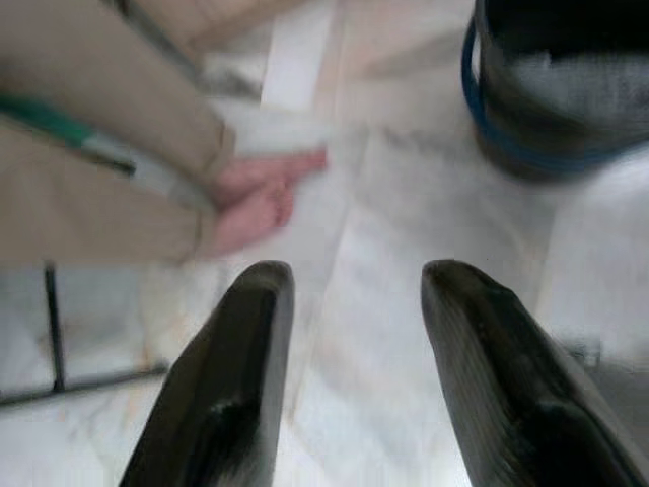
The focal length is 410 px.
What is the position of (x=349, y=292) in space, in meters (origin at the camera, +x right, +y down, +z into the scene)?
(0.039, 0.087, 0.690)

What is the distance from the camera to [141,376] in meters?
0.768

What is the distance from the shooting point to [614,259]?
620 millimetres

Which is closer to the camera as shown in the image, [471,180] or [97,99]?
[97,99]

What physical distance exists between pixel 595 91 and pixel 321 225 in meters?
0.475

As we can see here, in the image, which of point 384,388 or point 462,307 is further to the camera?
point 384,388

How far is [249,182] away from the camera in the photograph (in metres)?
0.709

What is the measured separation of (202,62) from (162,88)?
0.380 meters

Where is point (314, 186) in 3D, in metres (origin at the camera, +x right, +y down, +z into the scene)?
(-0.020, -0.098, 0.743)

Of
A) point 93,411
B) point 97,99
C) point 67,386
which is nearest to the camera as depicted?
point 97,99

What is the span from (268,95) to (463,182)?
40.7 centimetres

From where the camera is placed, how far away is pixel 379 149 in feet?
2.409

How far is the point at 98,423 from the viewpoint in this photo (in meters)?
0.828

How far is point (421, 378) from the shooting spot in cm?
63.8

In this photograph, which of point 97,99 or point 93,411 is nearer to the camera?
point 97,99

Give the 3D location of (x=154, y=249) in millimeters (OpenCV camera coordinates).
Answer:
(-223, 11, 540)

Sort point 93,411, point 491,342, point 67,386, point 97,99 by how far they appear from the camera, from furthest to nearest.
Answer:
point 93,411 → point 67,386 → point 97,99 → point 491,342

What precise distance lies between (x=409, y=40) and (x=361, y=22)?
0.336 feet

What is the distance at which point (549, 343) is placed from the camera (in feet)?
0.208

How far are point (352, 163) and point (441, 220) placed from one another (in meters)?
0.186

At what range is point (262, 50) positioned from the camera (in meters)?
0.834

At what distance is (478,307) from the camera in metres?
0.071

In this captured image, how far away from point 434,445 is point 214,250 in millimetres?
460
